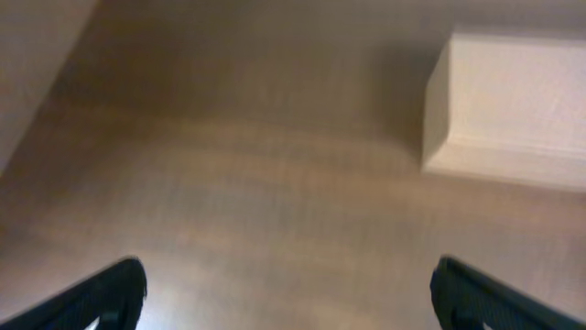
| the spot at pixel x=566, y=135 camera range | 288 millimetres |
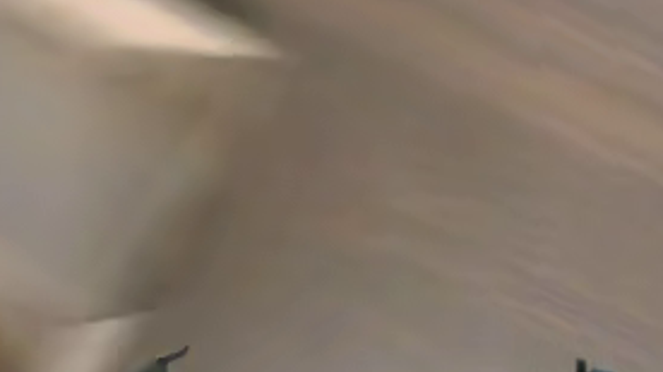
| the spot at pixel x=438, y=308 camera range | 401 millimetres |
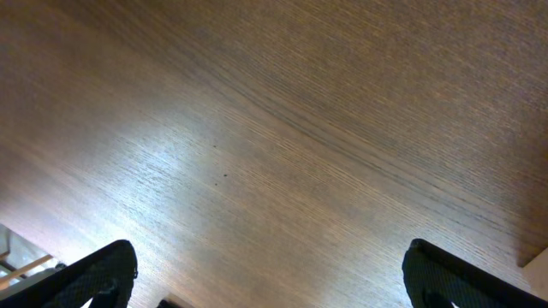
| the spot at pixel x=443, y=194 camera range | 240 millimetres |
